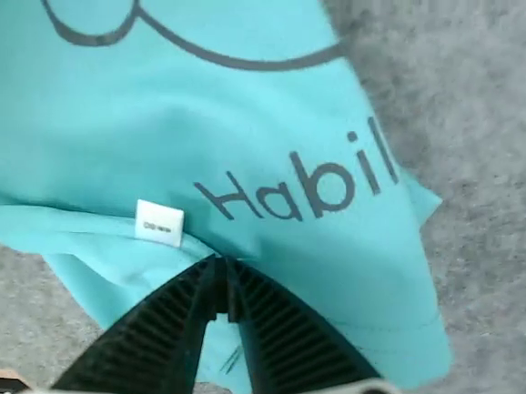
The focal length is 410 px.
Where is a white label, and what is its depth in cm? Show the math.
Pixel: (159, 223)
Opposite edges: (136, 218), (182, 229)
Size in the image = sqrt((182 - 136)**2 + (229 - 218)**2) = 47 px
Physical size ~ 1.6 cm
Depth = focal length * physical size / size in the image = 410 * 1.6 / 47 = 14.0 cm
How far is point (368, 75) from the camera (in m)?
0.130
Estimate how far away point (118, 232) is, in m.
0.143
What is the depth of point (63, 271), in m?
0.157
